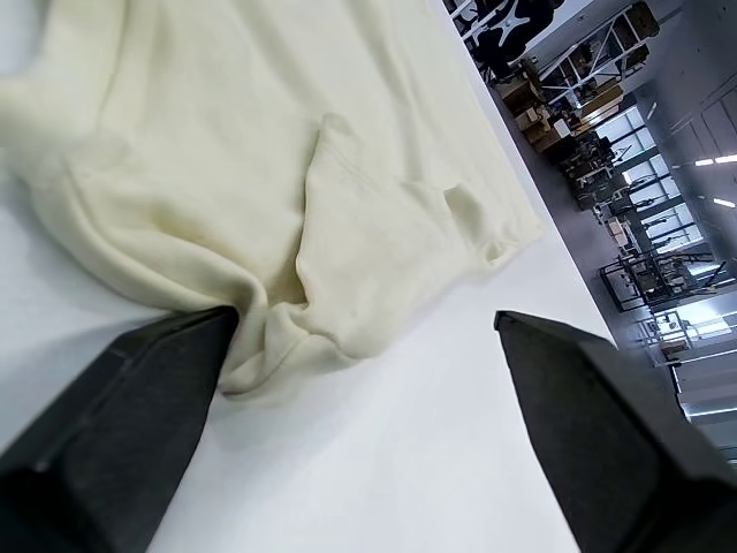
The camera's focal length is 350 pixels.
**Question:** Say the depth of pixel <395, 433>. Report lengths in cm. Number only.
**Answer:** 13.5

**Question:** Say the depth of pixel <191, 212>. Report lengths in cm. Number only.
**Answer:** 9.0

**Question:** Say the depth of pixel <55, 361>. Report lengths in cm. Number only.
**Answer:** 7.2

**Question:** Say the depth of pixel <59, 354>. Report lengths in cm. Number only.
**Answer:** 7.2

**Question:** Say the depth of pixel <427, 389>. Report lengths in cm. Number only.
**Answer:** 16.0

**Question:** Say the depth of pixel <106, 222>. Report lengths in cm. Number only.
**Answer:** 7.8

